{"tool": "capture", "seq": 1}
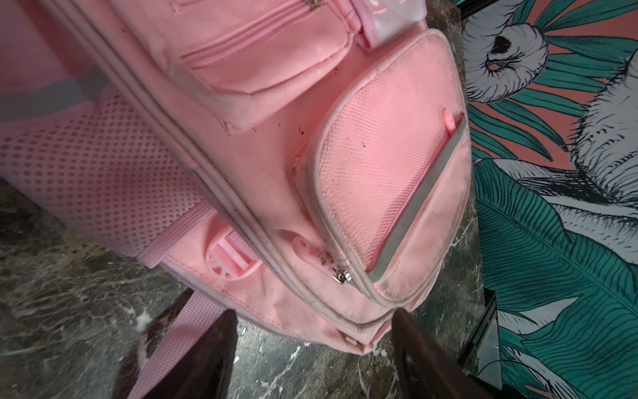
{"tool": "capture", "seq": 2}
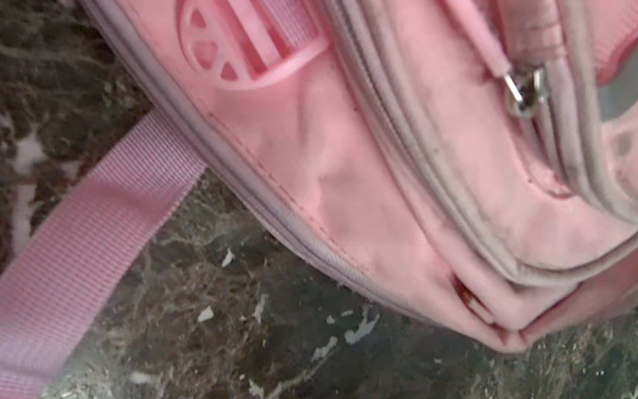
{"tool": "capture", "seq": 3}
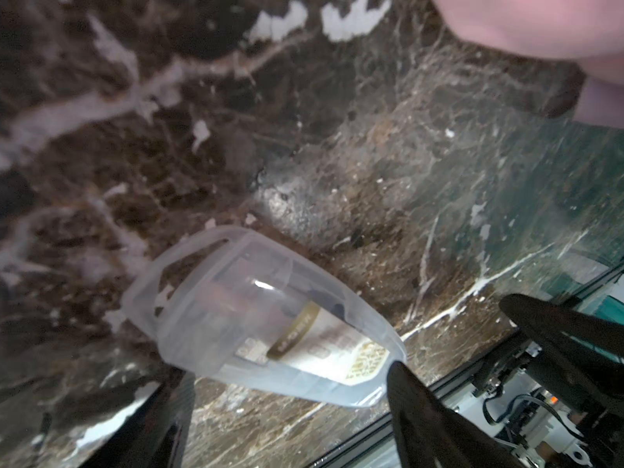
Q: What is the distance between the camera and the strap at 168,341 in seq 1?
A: roughly 14.2 cm
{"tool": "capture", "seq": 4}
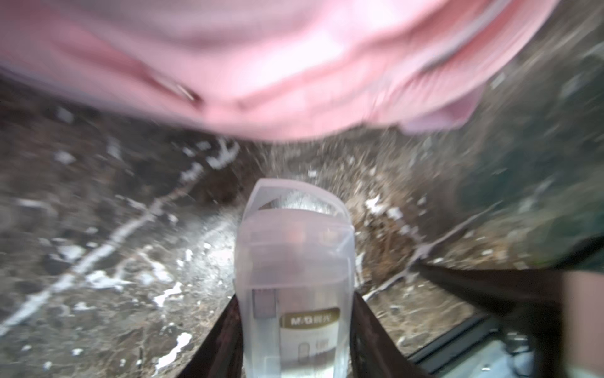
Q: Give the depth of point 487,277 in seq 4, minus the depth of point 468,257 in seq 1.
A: -38.8 cm
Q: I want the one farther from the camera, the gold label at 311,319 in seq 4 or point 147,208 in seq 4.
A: point 147,208 in seq 4
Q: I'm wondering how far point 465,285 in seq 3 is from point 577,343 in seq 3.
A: roughly 5.6 cm
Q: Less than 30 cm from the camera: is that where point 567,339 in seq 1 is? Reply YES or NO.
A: NO
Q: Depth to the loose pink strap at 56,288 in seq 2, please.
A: roughly 12.0 cm
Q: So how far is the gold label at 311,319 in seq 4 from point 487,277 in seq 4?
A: roughly 13.7 cm
